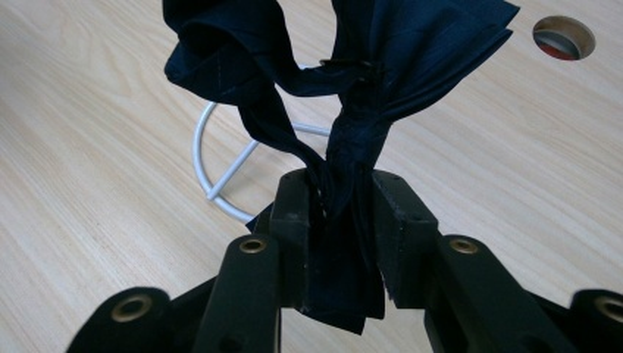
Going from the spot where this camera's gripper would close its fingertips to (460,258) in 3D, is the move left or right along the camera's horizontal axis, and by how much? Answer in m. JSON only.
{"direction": "right", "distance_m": 0.022}

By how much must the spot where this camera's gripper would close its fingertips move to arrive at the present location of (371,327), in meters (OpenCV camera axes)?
(0.029, 0.087, 0.086)

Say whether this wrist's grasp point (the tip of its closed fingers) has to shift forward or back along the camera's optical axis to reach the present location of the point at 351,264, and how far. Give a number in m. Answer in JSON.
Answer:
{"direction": "back", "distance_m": 0.019}

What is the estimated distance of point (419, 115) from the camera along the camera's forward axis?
0.821 feet

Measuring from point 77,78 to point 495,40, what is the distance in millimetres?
326

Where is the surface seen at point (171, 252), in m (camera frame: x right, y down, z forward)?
(-0.097, 0.053, 0.220)

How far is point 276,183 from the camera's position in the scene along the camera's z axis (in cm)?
23.5

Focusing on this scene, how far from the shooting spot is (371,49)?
0.088m

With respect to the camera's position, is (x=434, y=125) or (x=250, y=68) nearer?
(x=250, y=68)

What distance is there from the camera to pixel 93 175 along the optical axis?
245 mm

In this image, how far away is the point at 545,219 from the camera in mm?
217

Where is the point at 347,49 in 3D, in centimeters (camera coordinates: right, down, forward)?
(1.0, -3.6, 9.2)

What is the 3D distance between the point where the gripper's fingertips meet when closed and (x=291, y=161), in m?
0.132

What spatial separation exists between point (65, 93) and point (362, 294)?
311 mm

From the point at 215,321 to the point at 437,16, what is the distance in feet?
0.292

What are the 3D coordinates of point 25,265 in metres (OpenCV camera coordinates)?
(-0.199, 0.062, 0.222)

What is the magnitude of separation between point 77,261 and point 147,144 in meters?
0.096

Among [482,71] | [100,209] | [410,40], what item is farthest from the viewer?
[482,71]

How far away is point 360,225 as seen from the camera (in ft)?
0.306

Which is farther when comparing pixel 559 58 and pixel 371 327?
pixel 559 58

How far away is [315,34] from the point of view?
28.5 centimetres

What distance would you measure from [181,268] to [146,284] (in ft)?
0.082

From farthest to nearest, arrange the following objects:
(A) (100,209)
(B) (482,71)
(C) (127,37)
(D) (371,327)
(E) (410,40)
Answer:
(C) (127,37)
(B) (482,71)
(A) (100,209)
(D) (371,327)
(E) (410,40)

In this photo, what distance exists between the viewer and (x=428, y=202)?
8.85 inches

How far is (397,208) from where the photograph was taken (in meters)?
0.077

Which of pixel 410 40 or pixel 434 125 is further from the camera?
pixel 434 125

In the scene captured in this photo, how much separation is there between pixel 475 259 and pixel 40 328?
0.265 metres
